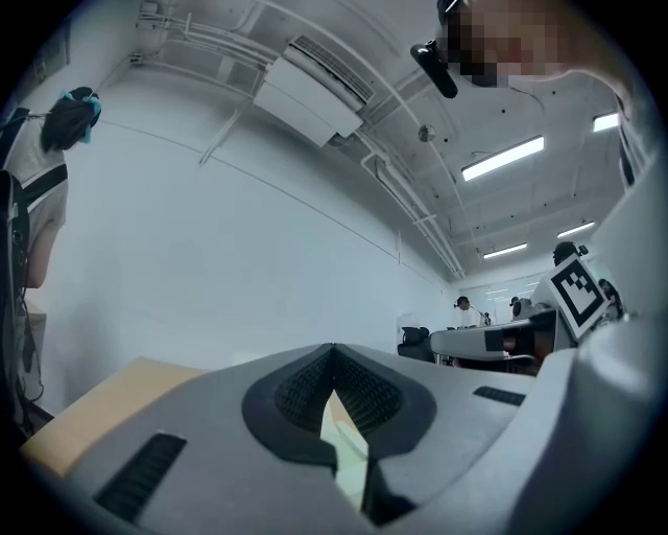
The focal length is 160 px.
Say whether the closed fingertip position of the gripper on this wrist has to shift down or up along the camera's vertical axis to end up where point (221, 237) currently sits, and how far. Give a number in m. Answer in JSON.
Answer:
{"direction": "up", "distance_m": 0.247}

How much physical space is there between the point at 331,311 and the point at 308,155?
1781mm

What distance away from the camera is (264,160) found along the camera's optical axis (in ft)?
4.09

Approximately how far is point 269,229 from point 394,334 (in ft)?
6.29

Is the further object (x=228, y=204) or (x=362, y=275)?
(x=362, y=275)

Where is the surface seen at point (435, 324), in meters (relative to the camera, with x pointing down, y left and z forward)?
(1.307, -2.335, 3.123)

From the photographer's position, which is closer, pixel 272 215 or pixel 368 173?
pixel 272 215

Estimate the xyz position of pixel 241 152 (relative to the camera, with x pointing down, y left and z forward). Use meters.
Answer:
(-1.029, 0.818, 1.105)

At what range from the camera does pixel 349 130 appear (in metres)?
1.30

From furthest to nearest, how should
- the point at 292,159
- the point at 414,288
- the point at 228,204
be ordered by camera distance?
the point at 414,288 → the point at 292,159 → the point at 228,204

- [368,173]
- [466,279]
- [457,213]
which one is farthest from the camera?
[466,279]

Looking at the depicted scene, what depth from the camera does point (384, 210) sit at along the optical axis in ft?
8.30

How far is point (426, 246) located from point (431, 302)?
1.43m

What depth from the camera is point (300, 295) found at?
119.1 centimetres

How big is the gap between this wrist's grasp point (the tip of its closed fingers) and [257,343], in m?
1.03

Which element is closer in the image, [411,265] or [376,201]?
[376,201]

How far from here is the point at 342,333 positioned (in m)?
1.37

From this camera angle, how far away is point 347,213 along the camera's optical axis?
71.88 inches

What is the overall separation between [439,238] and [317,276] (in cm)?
289.2

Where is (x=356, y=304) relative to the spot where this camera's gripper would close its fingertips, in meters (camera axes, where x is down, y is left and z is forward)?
(0.327, -0.226, 1.460)

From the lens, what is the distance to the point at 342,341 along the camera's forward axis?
135.3cm

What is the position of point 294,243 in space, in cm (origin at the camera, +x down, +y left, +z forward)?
(-19.1, 31.5, 126.0)

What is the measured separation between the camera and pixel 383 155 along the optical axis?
1554 millimetres

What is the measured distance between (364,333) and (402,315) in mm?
762

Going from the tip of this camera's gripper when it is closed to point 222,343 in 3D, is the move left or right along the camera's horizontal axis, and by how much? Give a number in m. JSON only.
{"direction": "left", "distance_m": 0.662}

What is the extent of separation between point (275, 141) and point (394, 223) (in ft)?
7.24

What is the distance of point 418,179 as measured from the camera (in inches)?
94.52
